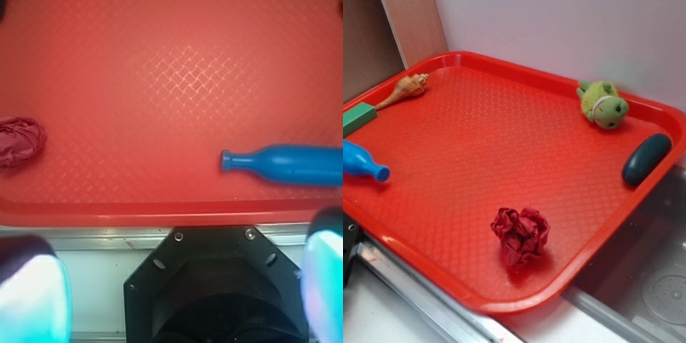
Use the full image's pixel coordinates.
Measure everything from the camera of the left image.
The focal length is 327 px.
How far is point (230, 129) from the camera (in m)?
0.293
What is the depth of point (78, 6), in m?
0.299
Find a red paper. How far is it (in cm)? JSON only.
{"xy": [11, 143], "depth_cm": 24.7}
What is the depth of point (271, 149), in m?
0.280
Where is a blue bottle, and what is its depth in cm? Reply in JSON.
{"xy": [290, 165], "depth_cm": 27.4}
